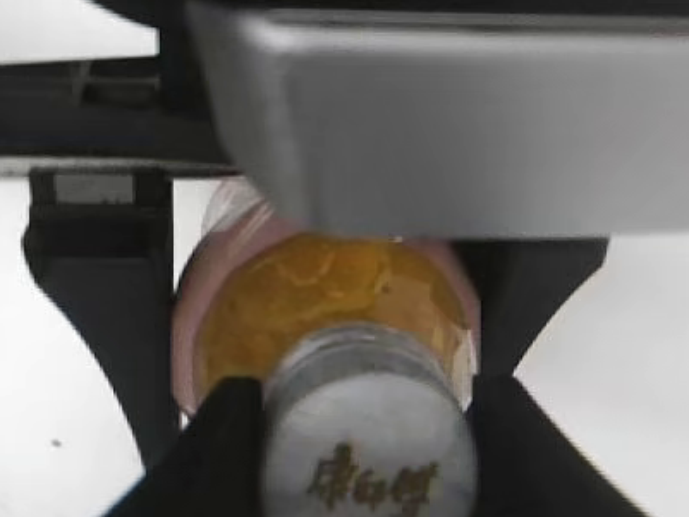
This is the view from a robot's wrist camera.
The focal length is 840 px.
The distance between the camera and the point at column 626, row 181 comes out to 9 cm.
The distance between the camera and the point at column 655, row 356 comes out to 36 cm.
The distance between the camera and the point at column 60, row 339 comes out to 32 cm.
The distance between the camera and the point at column 129, row 505 comes out to 9 cm.
The distance between the camera and the point at column 542, row 399 comes out to 36 cm.
